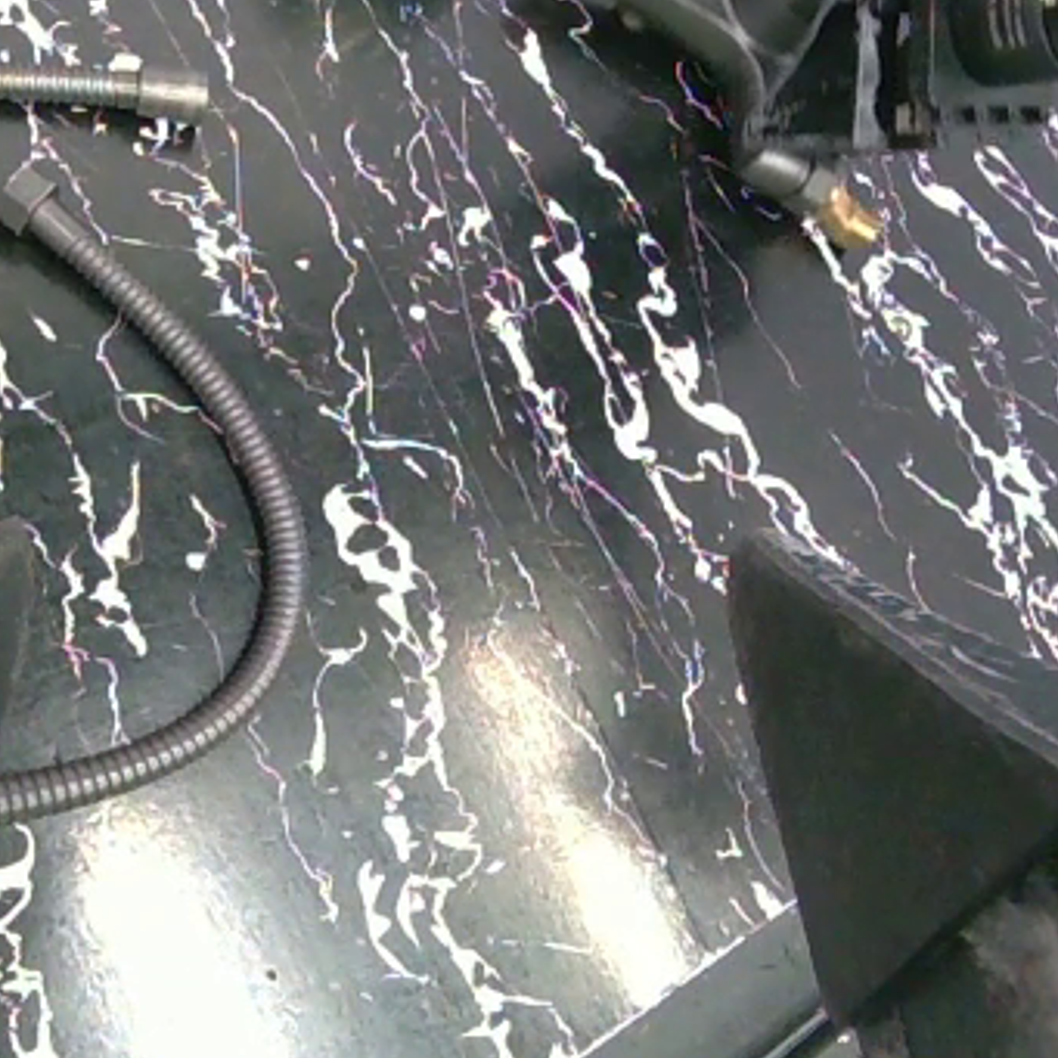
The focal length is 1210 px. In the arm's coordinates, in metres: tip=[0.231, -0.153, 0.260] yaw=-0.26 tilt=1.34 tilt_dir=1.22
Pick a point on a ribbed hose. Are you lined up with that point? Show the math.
Ribbed hose: pixel (66, 786)
Spot straight below the gripper: (79, 804)
Offset right in the image: about -0.005 m
Offset up in the image: about 0.004 m
Image right, in the arm's axes = (cos(yaw), sin(yaw)) = (cos(-0.26), sin(-0.26)) = (0.966, -0.257)
Image up, in the arm's axes = (-sin(yaw), cos(yaw)) = (0.257, 0.966)
Move = offset right * image right + offset up * image up = -0.005 * (0.966, -0.257) + 0.004 * (0.257, 0.966) = (-0.004, 0.005) m
Target = tip + move = (0.231, -0.153) + (-0.004, 0.005) = (0.227, -0.148) m
Distance to move = sqrt((-0.004)^2 + 0.005^2) = 0.006 m
Lined up (within 0.02 m)? 0.006 < 0.02, so yes
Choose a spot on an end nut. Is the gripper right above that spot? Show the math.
End nut: pixel (32, 184)
Spot straight below the gripper: (79, 804)
Offset right in the image: about -0.042 m
Offset up in the image: about 0.198 m
Image right, in the arm's axes = (cos(yaw), sin(yaw)) = (cos(-0.26), sin(-0.26)) = (0.966, -0.257)
Image up, in the arm's axes = (-sin(yaw), cos(yaw)) = (0.257, 0.966)
Move = offset right * image right + offset up * image up = -0.042 * (0.966, -0.257) + 0.198 * (0.257, 0.966) = (0.010, 0.202) m
Target = tip + move = (0.231, -0.153) + (0.010, 0.202) = (0.241, 0.049) m
Distance to move = sqrt(0.010^2 + 0.202^2) = 0.202 m
Lined up (within 0.02 m)? 0.202 >= 0.02, so no
